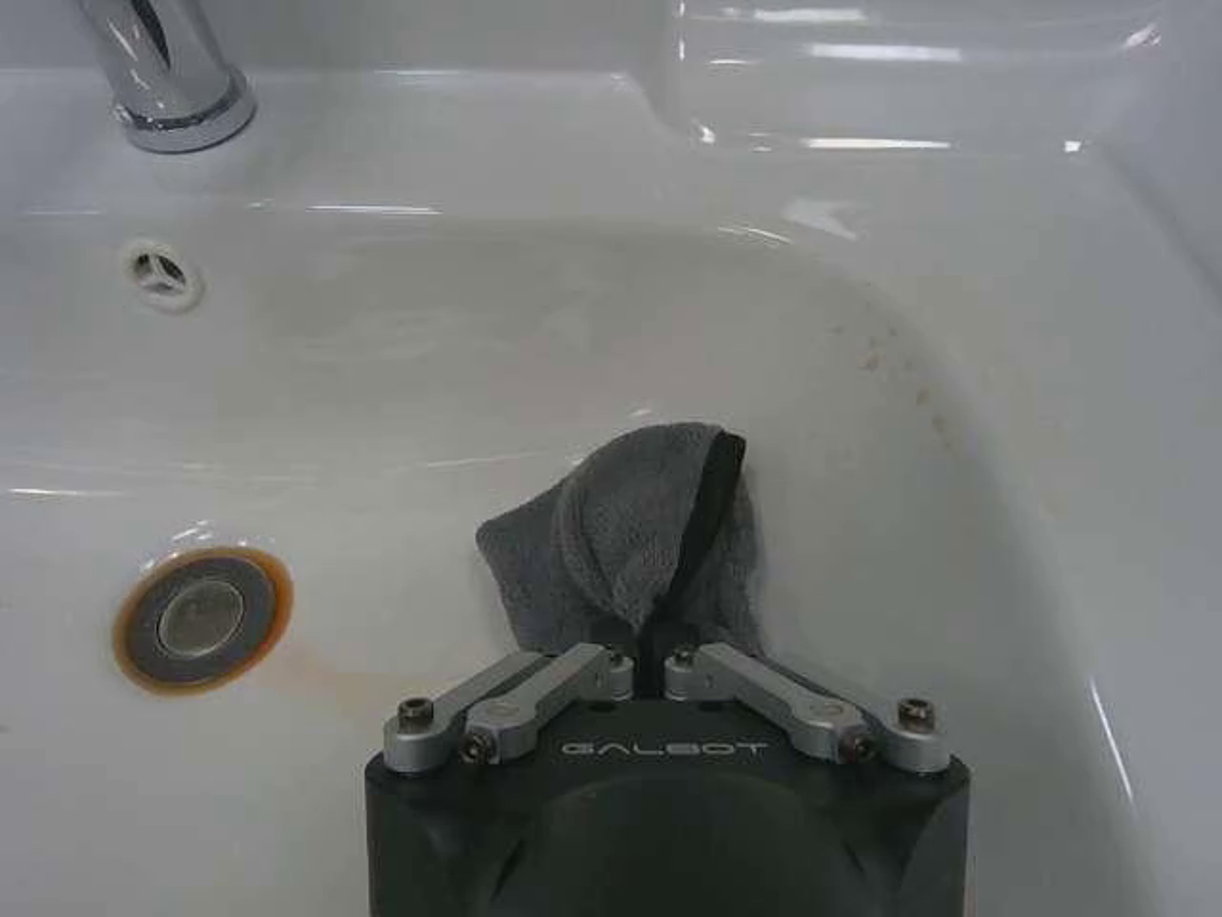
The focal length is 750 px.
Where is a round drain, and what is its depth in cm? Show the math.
Pixel: (210, 610)
Endpoints: (117, 625), (287, 614)
Size in the image = √((287 - 117)² + (625 - 614)²) = 170 px
True size ≈ 6.8 cm
Distance from the camera = focal length × true size / size in the image = 750 × 6.8 / 170 = 30.0 cm
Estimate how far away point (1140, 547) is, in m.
0.169
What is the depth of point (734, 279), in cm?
24.8
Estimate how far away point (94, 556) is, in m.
0.308
